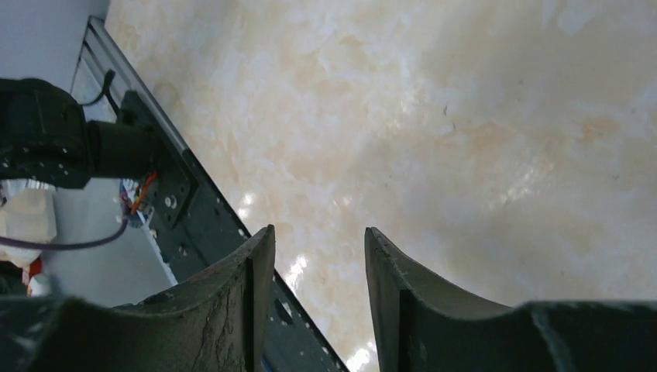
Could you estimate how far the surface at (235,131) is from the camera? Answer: About 31.3 centimetres
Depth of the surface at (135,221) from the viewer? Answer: About 42.3 centimetres
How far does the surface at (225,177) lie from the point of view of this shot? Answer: About 32.0 centimetres
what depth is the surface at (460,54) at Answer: About 19.1 centimetres
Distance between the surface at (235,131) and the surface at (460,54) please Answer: About 20.5 centimetres
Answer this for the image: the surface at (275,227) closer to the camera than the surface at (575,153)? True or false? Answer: False
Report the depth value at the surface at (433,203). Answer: About 20.1 centimetres
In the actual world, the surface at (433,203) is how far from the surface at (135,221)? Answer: About 38.3 centimetres
